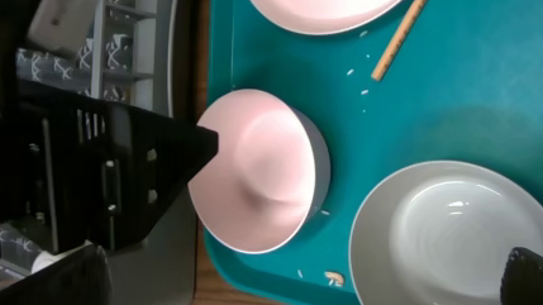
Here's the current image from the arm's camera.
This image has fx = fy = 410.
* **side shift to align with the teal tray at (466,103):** 0.105 m right
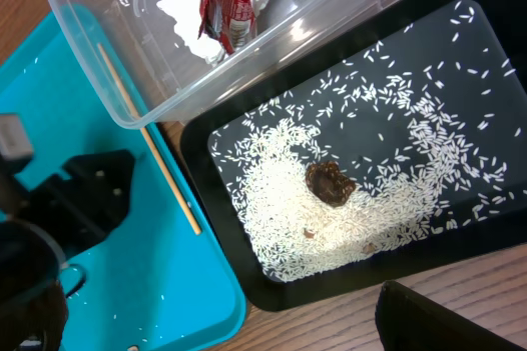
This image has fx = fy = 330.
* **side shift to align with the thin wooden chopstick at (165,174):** 0.059 m left
